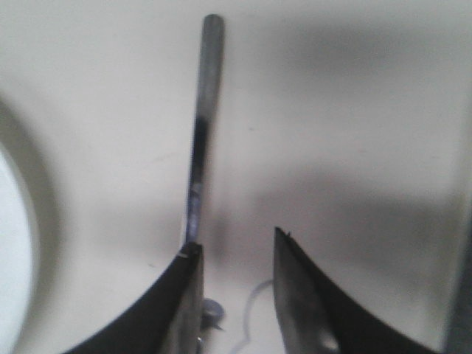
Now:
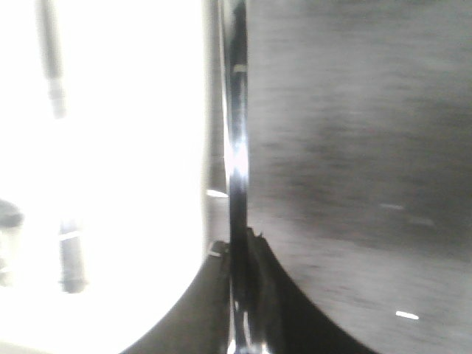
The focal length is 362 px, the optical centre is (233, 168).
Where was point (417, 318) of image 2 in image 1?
out of view
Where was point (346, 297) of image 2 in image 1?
out of view
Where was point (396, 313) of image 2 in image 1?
out of view
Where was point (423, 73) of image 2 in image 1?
out of view
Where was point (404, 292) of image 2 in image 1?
out of view
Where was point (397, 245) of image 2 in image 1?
out of view
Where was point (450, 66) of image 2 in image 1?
out of view
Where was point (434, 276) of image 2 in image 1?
out of view
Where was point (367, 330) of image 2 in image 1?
out of view
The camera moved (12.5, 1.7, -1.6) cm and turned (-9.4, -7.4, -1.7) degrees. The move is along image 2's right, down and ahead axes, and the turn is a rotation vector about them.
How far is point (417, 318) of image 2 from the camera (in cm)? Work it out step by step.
Same point in image 1: out of view, so can't triangulate
Depth by eye ~ 17.3 cm
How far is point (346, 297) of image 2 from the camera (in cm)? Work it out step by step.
Same point in image 1: out of view, so can't triangulate
Depth by eye ~ 17.7 cm
